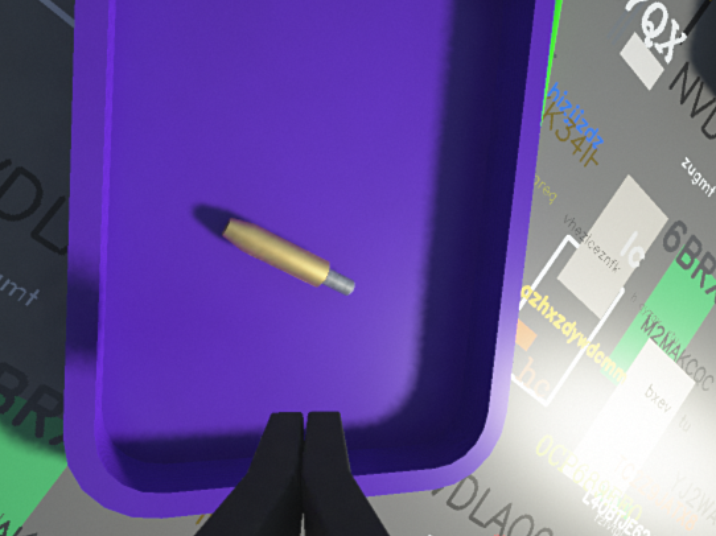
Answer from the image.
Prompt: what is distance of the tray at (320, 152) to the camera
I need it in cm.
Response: 16.1

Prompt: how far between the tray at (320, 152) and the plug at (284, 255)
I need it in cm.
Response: 3.5

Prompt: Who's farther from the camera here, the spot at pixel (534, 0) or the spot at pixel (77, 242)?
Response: spot at pixel (534, 0)

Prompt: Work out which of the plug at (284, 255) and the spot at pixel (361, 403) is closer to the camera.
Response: plug at (284, 255)

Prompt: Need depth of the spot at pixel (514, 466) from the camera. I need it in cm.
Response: 20.8

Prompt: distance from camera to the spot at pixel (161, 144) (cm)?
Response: 14.5

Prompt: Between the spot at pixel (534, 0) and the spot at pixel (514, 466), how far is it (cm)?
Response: 16.6

